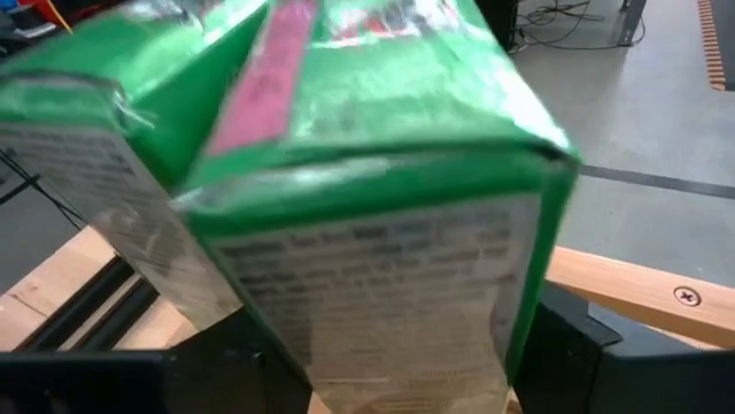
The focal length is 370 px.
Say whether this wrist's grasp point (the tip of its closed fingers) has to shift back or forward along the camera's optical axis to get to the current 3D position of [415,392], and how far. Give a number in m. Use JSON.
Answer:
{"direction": "back", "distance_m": 0.030}

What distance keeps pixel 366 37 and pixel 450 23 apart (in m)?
0.014

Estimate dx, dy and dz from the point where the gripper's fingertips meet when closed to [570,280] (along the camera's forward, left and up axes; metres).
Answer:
(0.049, -0.072, -0.012)

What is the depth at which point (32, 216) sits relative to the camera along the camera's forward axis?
1838mm

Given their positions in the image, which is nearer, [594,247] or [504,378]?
[504,378]

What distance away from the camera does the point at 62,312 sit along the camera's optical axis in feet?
1.215

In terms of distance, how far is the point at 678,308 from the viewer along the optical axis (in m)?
0.143

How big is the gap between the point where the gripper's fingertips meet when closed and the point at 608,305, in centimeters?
9.5

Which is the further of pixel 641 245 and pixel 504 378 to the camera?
pixel 641 245

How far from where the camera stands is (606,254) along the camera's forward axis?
1287 millimetres

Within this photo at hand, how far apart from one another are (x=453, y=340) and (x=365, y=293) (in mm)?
21

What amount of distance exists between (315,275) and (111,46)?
60 millimetres

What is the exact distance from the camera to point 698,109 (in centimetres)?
176.2

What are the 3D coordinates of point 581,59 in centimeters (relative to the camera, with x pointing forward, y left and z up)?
(218.9, -122.1, 88.0)

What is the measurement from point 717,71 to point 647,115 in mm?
599

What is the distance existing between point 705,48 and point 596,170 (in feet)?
4.411

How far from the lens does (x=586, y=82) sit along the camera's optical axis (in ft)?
6.663

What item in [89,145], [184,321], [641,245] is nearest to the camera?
[89,145]

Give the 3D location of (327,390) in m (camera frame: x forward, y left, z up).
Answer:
(0.082, 0.010, -0.040)

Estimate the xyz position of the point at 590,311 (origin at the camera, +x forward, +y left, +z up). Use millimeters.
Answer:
(71, -42, -20)

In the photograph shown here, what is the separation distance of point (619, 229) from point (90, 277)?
153.1cm

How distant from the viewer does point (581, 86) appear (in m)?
2.004

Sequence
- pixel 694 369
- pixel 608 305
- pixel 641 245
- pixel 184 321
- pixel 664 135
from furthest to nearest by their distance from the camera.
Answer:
pixel 664 135 → pixel 641 245 → pixel 184 321 → pixel 608 305 → pixel 694 369

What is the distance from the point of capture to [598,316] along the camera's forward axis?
0.069 meters

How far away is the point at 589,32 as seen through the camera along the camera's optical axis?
2338 millimetres

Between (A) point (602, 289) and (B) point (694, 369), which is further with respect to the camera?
(A) point (602, 289)

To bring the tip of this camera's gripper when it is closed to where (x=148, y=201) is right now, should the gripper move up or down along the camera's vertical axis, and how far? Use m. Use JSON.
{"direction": "up", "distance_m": 0.020}
